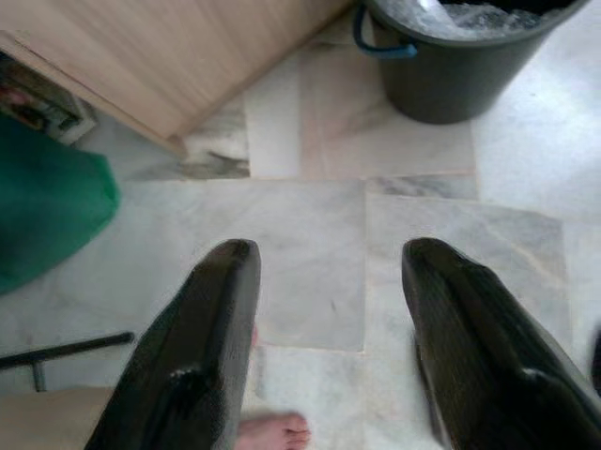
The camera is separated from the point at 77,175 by 80.7 cm.
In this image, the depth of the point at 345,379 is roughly 66.5 cm.
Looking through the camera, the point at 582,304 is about 60.8 cm away.
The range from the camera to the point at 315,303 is 70.3 cm.
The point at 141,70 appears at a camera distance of 57.8 cm.
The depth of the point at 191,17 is 54.5 cm.
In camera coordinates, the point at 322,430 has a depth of 65.9 cm.
